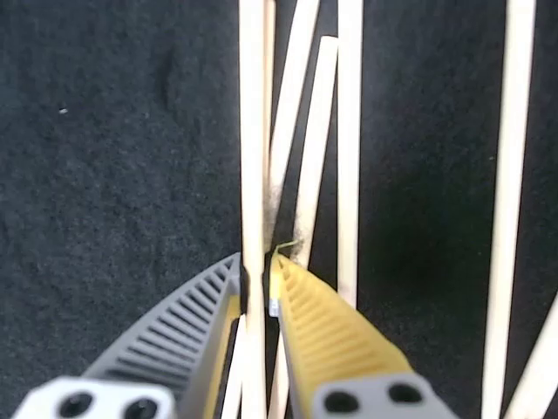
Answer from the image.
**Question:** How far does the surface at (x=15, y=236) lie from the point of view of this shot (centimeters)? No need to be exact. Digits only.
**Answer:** 15

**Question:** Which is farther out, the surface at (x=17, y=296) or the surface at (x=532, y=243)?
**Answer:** surface at (x=17, y=296)

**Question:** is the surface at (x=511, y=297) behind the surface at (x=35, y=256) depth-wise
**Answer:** No.

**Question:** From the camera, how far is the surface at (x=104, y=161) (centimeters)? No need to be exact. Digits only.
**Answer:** 14

